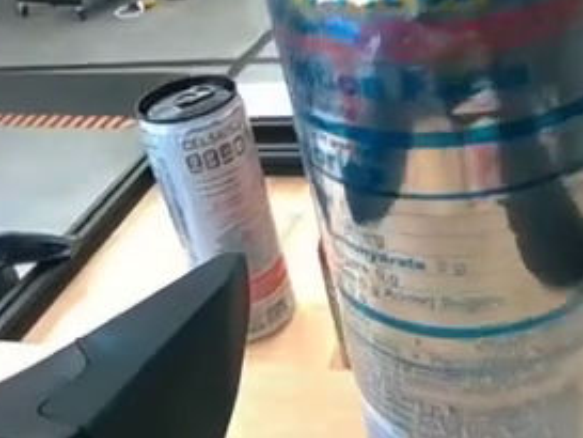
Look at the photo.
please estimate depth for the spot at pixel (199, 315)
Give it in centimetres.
8.5
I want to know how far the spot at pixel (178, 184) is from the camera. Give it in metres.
0.375
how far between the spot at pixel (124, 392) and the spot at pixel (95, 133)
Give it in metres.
2.782
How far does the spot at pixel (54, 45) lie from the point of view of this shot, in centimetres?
365.3
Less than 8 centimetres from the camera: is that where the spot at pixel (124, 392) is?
yes
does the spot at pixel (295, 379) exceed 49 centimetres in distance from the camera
no
